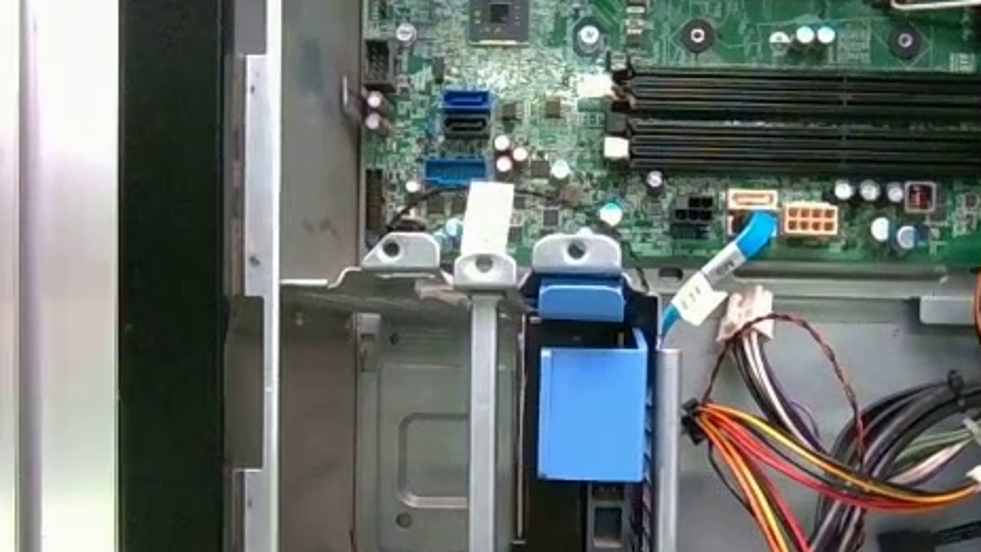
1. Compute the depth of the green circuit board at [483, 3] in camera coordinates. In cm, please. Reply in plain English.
The green circuit board at [483, 3] lies at roughly 29.9 cm from the camera.
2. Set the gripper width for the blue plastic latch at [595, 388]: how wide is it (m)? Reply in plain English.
The blue plastic latch at [595, 388] has a width of 0.021 m.
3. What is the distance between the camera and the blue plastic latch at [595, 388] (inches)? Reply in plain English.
From where the picture was taken, the blue plastic latch at [595, 388] is about 6.5 in away.
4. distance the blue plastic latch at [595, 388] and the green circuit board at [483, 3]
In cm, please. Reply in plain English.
Measured in 3D, the distance from the blue plastic latch at [595, 388] to the green circuit board at [483, 3] is 19.5 cm.
